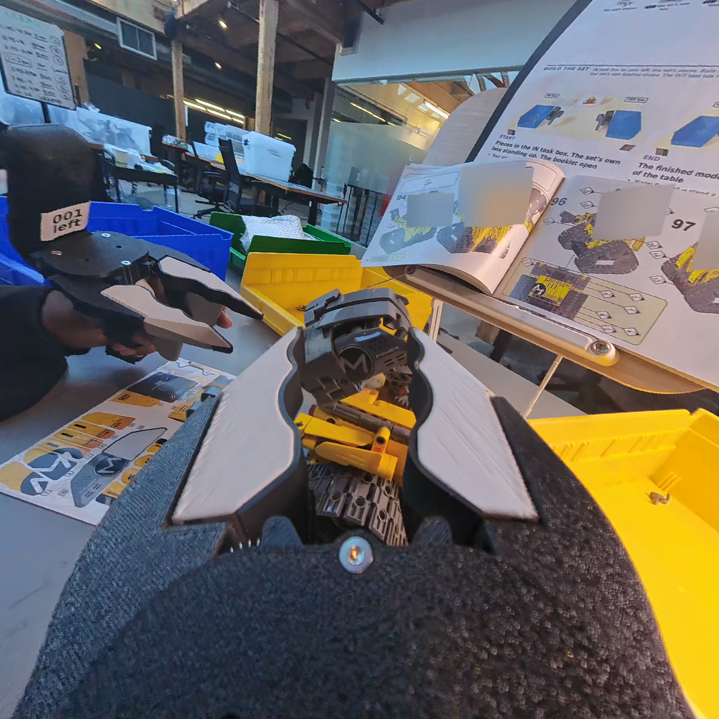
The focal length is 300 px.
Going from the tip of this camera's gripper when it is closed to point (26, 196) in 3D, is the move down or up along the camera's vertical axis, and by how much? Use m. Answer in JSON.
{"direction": "up", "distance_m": 0.097}

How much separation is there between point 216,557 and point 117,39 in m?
8.17

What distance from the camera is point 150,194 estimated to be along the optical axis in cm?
224.2

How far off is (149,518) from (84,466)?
0.24m

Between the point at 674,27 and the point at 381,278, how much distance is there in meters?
0.46

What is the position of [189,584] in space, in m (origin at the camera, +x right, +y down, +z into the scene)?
(-0.027, 0.036, 0.048)

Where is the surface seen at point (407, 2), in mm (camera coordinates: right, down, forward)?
(629, -4660, 3941)

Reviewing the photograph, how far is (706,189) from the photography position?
23.0 cm

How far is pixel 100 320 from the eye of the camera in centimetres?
25.2

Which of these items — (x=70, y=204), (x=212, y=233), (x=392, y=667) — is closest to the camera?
(x=392, y=667)

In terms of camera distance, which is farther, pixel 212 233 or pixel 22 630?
pixel 212 233

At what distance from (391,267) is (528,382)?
13.51 inches

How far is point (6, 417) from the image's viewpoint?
0.818ft

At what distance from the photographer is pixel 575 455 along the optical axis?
0.28 metres

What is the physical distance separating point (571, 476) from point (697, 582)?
35.2cm

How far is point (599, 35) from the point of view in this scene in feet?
0.99

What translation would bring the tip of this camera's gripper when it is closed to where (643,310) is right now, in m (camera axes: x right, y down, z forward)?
(0.219, -0.024, 0.080)

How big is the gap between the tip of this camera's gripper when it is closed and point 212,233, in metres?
0.57

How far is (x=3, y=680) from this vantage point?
0.14 m

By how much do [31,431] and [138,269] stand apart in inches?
6.20

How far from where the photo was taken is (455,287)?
306mm

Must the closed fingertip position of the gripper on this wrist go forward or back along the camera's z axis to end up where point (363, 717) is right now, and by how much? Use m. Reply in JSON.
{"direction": "back", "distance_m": 0.116}

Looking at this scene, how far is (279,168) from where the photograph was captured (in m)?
3.88

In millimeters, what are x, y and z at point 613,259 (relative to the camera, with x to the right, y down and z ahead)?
(208, -82, 248)

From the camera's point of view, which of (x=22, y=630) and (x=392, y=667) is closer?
(x=392, y=667)

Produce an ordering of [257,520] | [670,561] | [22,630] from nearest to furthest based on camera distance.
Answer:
[257,520] < [22,630] < [670,561]

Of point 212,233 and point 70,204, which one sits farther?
point 212,233
